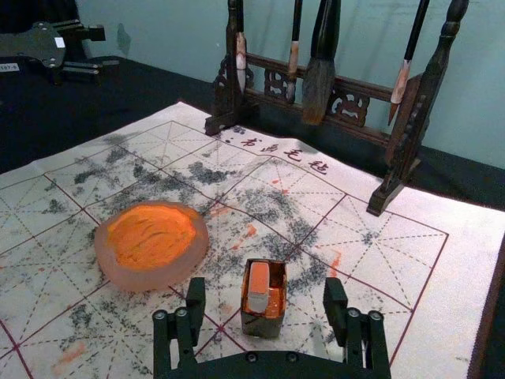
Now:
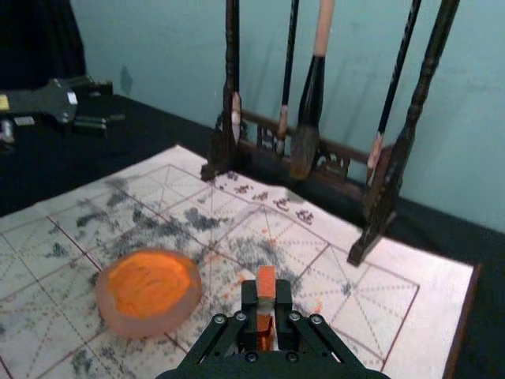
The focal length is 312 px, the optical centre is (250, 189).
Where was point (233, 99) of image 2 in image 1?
[238, 40]
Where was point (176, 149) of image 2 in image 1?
[178, 105]
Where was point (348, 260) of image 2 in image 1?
[368, 210]
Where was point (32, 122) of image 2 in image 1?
[17, 69]
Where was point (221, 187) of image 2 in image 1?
[227, 141]
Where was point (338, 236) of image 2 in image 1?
[356, 185]
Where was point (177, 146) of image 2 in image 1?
[180, 102]
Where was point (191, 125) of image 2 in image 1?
[193, 82]
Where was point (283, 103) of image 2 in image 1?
[293, 39]
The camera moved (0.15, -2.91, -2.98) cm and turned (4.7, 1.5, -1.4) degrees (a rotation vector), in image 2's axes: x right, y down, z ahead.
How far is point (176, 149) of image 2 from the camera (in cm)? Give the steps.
In image 1: (178, 105)
Lens distortion: small
Without the rotation = (178, 105) rotated by (-4.7, -1.5, 1.4) degrees = (173, 130)
Disparity in y = 130 - 149 = -19 px
Pixels from centre = 130 - 189 = -59 px
Depth = (focal length * move down - pixels from centre * move ahead) / disparity = (312 * (-2.91) - (-59) * (-2.98)) / (-19) = (-907.92 - 175.82) / (-19) = -1083.74 / (-19) = 57.0 cm
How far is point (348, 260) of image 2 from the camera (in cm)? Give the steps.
In image 1: (368, 210)
Lens distortion: small
Without the rotation = (368, 210) rotated by (-4.7, -1.5, 1.4) degrees = (359, 238)
Disparity in y = 238 - 260 = -22 px
Pixels from centre = 238 - 189 = 49 px
Depth = (focal length * move down - pixels from centre * move ahead) / disparity = (312 * (-2.91) - 49 * (-2.98)) / (-22) = (-907.92 - (-146.02)) / (-22) = -761.9 / (-22) = 34.6 cm
